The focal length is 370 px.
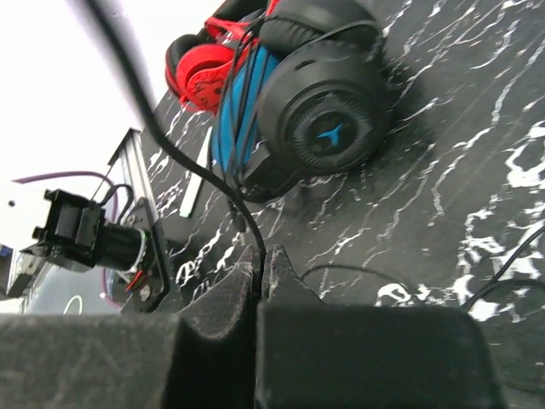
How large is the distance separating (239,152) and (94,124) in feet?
1.628

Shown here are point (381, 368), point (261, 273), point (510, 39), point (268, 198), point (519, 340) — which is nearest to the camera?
point (381, 368)

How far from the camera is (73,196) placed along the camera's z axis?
443mm

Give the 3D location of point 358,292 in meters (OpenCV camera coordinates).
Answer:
(0.063, 0.065, 0.270)

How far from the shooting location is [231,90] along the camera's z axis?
390 mm

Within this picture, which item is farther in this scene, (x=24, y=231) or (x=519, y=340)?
(x=24, y=231)

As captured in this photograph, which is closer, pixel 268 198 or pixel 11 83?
pixel 268 198

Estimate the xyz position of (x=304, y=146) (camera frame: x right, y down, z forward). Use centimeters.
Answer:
(2.3, -4.2, 26.8)

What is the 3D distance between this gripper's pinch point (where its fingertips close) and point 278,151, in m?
0.138

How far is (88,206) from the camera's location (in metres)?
0.456

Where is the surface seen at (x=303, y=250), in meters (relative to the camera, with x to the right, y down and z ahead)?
(0.027, 0.040, 0.321)

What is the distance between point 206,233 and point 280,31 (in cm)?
24.5

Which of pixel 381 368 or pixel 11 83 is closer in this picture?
pixel 381 368

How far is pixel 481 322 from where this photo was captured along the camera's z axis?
0.206m

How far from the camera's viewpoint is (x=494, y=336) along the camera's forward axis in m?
0.200

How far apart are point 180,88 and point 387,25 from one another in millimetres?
250

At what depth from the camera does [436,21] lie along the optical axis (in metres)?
0.298

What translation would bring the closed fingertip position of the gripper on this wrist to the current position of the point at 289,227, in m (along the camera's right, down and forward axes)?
(0.019, 0.003, 0.194)

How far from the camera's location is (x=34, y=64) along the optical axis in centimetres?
60.7

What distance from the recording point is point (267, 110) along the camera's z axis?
0.857 feet

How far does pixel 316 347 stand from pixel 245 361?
4.0 cm

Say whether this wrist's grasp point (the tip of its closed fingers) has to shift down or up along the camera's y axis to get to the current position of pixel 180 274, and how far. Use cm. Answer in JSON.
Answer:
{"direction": "down", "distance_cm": 6.6}

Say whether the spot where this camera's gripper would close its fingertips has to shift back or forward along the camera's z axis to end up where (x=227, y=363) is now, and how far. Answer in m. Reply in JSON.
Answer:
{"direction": "back", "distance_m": 0.098}

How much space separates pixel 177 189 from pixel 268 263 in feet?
1.420

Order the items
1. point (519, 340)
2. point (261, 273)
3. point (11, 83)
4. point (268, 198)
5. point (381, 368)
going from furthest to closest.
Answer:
point (11, 83), point (268, 198), point (519, 340), point (261, 273), point (381, 368)

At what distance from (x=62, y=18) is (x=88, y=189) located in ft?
1.083

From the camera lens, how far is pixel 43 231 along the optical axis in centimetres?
41.1
